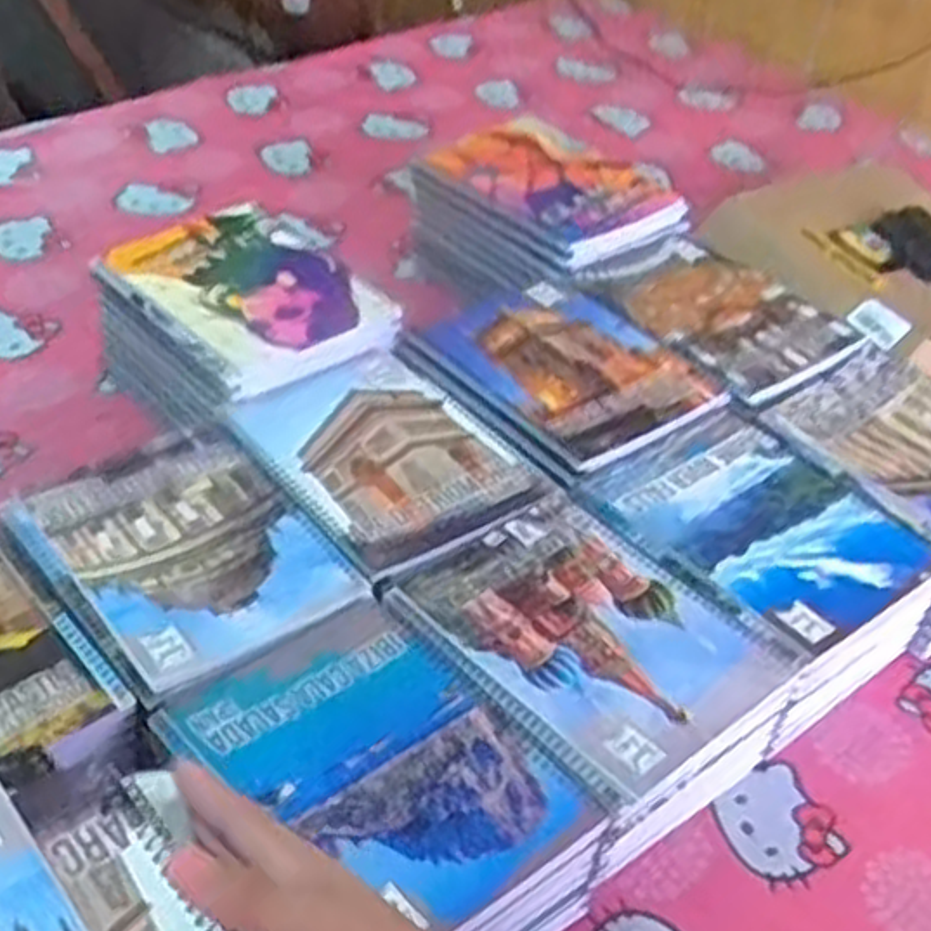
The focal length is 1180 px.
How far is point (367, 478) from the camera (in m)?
0.785
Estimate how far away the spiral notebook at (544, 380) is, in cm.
87.3
